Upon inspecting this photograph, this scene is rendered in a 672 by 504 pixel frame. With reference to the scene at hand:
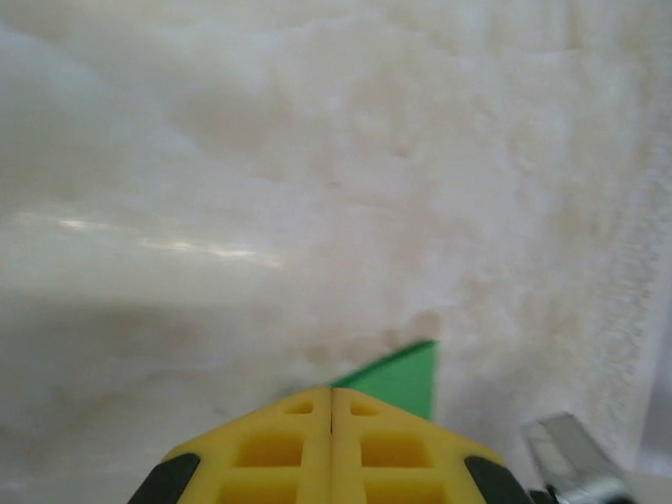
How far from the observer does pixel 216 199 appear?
0.352 ft

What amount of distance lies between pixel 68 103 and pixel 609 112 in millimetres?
332

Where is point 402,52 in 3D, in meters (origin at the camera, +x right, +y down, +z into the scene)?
(0.023, -0.068, 0.146)

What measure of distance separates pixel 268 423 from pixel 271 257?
56 mm

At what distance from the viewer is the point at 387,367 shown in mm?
160

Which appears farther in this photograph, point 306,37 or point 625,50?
point 625,50

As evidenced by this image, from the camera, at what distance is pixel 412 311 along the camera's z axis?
172 mm

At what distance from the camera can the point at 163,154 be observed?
0.097 meters

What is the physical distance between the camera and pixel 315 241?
13.2cm

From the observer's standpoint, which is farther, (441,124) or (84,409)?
(441,124)

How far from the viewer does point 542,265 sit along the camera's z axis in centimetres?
25.8

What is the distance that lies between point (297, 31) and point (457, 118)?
8.3 centimetres

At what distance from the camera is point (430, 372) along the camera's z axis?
0.184m

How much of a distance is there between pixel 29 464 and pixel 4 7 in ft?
0.291

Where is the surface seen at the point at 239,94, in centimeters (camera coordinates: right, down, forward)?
(-2.4, -4.0, 10.7)

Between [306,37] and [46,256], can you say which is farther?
[306,37]

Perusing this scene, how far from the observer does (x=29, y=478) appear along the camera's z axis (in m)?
0.087

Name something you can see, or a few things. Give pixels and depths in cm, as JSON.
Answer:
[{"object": "paper", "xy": [405, 379], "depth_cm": 17.1}]
